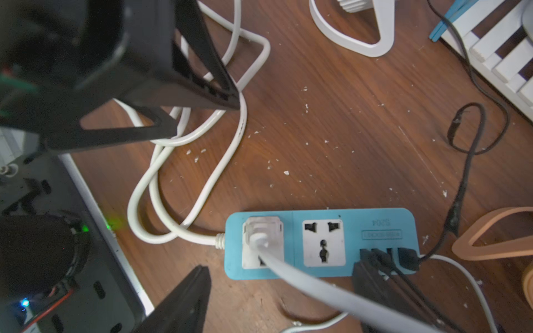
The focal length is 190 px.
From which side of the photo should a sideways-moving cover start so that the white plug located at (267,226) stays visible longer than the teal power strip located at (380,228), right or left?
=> right
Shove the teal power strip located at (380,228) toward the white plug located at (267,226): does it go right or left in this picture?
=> left
